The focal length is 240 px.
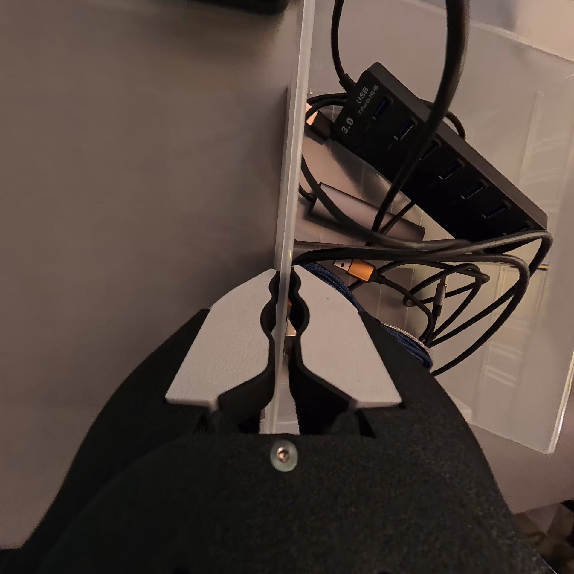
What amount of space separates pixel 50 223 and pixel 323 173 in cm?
21.2

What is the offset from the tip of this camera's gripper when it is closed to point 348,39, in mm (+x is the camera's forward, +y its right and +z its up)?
(58, 52, 199)

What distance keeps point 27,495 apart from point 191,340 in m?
0.268

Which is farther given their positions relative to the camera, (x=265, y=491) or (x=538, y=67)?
(x=538, y=67)

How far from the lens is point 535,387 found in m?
0.182

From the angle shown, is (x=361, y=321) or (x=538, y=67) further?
(x=538, y=67)

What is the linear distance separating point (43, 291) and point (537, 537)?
0.751 metres

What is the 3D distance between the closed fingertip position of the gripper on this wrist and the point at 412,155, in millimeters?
87

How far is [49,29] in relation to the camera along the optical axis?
0.160 metres

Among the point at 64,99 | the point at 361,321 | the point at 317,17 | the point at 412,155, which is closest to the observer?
the point at 361,321

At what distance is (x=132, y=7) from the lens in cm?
16.8

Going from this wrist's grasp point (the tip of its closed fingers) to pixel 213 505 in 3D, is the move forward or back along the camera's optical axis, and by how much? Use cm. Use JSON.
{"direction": "back", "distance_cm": 10.1}

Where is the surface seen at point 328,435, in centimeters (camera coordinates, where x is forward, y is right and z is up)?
(5.6, 1.0, -3.5)

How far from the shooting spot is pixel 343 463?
0.158ft

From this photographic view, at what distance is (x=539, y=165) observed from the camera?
179 mm

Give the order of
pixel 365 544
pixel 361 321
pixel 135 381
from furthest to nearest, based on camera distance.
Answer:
1. pixel 361 321
2. pixel 135 381
3. pixel 365 544

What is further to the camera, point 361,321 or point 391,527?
point 361,321

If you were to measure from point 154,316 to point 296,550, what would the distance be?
0.198 meters

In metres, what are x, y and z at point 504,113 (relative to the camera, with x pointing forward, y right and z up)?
(0.198, 0.179, 0.143)

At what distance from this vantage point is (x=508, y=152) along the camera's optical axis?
19.8 cm

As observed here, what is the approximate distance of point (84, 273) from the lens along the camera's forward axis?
0.185 meters

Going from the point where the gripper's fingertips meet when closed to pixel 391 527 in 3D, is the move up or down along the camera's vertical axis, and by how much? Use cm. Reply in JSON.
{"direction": "down", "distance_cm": 4.9}

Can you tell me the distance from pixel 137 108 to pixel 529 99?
29.5 centimetres

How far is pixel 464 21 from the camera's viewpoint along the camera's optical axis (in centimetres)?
7.6

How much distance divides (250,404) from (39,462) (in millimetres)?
257

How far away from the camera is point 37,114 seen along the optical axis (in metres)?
0.166

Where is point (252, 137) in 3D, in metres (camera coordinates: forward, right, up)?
(0.197, -0.028, 0.122)
